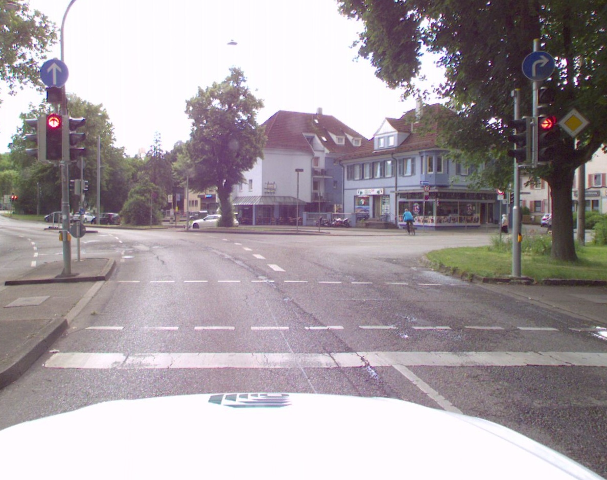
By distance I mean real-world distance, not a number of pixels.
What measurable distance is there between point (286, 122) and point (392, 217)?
20240 mm

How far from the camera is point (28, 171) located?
67815mm

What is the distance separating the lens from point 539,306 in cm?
849

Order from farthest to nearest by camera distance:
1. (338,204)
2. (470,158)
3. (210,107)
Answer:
(338,204), (210,107), (470,158)

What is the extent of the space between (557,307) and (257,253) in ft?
33.0

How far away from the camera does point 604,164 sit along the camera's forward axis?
55220mm

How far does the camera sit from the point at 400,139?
4876cm

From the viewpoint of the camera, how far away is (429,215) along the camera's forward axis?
45.3 m

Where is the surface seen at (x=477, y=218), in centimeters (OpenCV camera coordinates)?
(1546, -209, 4742)

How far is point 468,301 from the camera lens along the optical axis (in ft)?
29.0

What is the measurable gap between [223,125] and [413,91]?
1895 centimetres

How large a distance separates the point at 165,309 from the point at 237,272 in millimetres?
4244

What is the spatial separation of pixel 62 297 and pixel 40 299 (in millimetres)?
354

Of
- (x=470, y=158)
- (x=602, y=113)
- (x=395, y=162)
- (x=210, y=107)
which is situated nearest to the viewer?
(x=602, y=113)

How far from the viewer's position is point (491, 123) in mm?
17256

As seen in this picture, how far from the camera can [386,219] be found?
50.0 metres

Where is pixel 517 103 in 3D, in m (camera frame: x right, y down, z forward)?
(5.58, -3.64, 13.84)

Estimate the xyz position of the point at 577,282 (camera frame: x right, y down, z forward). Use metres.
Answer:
(5.63, 0.83, 11.30)

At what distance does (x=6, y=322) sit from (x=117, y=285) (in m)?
3.72

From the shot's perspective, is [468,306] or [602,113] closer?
[468,306]

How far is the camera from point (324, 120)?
65.7 m

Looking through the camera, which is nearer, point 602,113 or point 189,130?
point 602,113
